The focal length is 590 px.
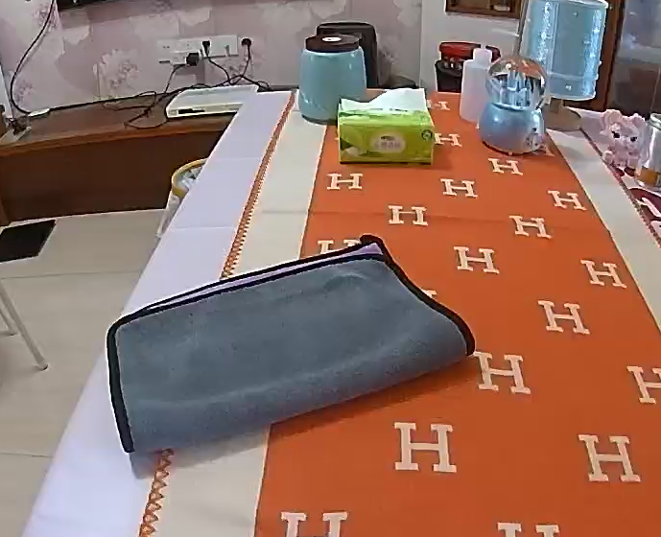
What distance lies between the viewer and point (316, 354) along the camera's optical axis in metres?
0.495

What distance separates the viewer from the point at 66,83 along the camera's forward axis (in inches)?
95.52

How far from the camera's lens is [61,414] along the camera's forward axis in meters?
1.467

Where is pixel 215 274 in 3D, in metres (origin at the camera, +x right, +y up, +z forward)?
(-0.122, -0.005, 0.621)

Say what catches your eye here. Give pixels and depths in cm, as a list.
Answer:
- green tissue box [385, 132]: 81.5 cm
- orange H-patterned runner [462, 509]: 37.8 cm
- grey towel [281, 351]: 50.1 cm

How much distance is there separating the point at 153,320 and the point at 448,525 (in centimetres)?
33.1

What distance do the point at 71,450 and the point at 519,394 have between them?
0.375 meters

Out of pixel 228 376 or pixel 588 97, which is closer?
pixel 228 376

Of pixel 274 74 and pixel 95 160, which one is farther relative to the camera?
pixel 274 74

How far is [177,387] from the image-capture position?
0.461 meters

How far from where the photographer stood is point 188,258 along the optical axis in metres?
0.649

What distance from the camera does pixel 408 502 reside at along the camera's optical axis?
38.5 cm

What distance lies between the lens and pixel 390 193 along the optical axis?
76.5 cm

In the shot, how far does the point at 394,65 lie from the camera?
92.35 inches

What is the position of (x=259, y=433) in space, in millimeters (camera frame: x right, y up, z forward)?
(-55, -126, 439)

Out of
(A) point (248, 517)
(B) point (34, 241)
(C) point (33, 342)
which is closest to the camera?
(A) point (248, 517)

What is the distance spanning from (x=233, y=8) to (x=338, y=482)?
226.4 cm

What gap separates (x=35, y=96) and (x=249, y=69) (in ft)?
3.364
